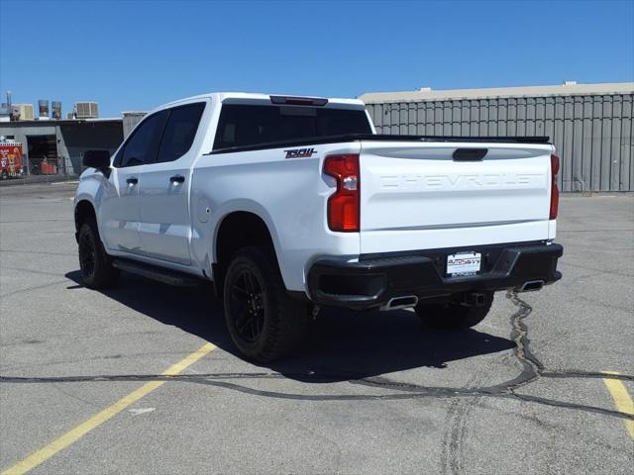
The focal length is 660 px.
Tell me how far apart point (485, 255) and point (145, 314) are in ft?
12.5

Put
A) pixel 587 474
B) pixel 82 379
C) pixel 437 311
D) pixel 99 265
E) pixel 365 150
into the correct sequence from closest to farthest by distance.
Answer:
pixel 587 474, pixel 365 150, pixel 82 379, pixel 437 311, pixel 99 265

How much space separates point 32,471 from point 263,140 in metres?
3.64

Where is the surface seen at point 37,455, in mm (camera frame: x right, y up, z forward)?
(-1554, -1213, 3689)

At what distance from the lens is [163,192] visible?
619 centimetres

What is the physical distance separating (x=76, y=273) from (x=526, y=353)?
21.1 feet

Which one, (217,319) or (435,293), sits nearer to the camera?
(435,293)

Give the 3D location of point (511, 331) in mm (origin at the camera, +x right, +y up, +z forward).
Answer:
(1827, -878, 6234)

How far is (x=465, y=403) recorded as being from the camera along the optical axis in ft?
14.4

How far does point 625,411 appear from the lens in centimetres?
423

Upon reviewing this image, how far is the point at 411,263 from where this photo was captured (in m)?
4.32

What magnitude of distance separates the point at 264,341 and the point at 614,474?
2.52 metres

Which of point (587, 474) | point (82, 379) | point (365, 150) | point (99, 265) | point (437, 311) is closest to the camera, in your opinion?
point (587, 474)

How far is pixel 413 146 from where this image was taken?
4.35 metres

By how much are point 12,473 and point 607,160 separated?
23.6 metres

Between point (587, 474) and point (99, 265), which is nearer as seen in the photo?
point (587, 474)

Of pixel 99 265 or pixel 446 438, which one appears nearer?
pixel 446 438

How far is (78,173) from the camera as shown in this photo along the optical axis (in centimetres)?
5112

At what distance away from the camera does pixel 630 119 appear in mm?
23109

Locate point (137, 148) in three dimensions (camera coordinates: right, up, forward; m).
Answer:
(-1.92, 0.95, 7.11)

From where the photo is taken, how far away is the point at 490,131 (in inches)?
959

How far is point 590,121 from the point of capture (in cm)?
2338

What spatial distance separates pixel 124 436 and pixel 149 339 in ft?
7.08
